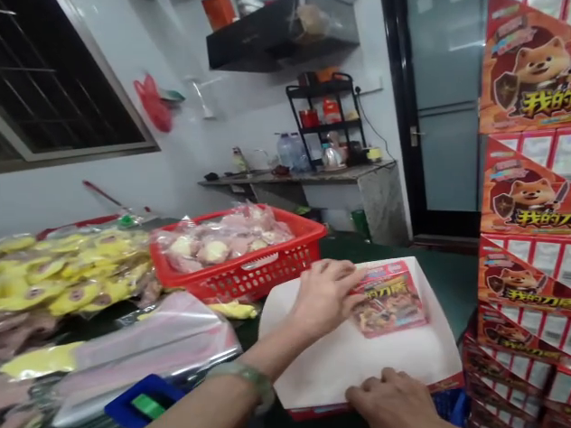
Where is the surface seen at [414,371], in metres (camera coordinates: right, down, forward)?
(0.164, 0.273, 0.317)

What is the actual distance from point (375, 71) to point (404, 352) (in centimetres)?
186.9

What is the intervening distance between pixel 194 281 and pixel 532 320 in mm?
552

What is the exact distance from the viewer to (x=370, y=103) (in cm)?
175.6

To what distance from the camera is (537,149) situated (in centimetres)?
25.0

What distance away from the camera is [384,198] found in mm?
1776

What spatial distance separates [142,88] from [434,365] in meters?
2.655

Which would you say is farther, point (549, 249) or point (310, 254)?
point (310, 254)

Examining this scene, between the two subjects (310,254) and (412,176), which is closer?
(310,254)

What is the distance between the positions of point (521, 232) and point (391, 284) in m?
0.182

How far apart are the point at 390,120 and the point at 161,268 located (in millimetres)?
1692

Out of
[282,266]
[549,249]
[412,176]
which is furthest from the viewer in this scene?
[412,176]

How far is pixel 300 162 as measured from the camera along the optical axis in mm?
2213

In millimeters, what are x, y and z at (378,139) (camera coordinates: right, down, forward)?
(598, -633, 1825)

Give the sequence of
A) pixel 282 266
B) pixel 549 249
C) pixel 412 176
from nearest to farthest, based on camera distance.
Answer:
1. pixel 549 249
2. pixel 282 266
3. pixel 412 176

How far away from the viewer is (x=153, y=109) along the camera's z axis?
2426 mm

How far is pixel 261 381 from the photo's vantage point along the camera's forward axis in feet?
0.745

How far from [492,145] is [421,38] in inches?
66.85

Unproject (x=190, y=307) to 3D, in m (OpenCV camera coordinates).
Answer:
(-0.172, 0.235, 0.572)

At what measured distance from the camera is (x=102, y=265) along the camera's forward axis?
806 millimetres

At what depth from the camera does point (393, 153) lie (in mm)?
1807

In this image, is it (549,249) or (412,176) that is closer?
(549,249)

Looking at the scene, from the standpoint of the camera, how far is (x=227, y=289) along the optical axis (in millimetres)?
568
